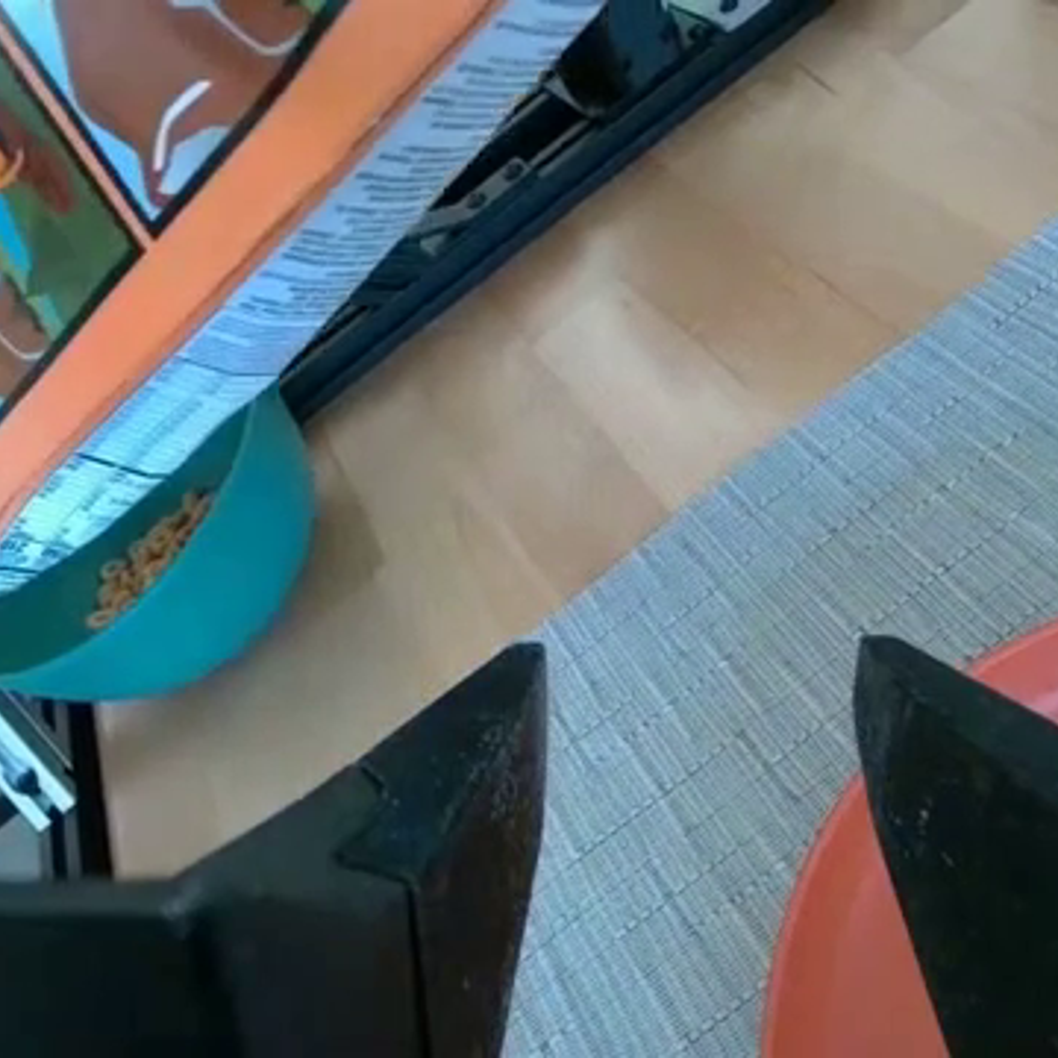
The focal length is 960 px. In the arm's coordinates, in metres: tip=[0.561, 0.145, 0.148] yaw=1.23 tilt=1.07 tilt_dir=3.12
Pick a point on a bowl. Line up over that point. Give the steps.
Bowl: at (154, 592)
Where the gripper would land: (971, 947)
Offset right in the image ~ -0.216 m
Offset up in the image ~ 0.113 m
Image right, in the arm's axes = (cos(yaw), sin(yaw)) = (cos(1.23), sin(1.23)) = (0.334, 0.942)
Image up, in the arm's axes = (-sin(yaw), cos(yaw)) = (-0.942, 0.334)
Move = offset right * image right + offset up * image up = -0.216 * (0.334, 0.942) + 0.113 * (-0.942, 0.334) = (-0.179, -0.166) m
New position = tip + move = (0.561, 0.145) + (-0.179, -0.166) = (0.382, -0.021) m
Distance to move = sqrt((-0.179)**2 + (-0.166)**2) = 0.244 m
Already lined up (within 0.02 m)? 0.244 >= 0.02, so no
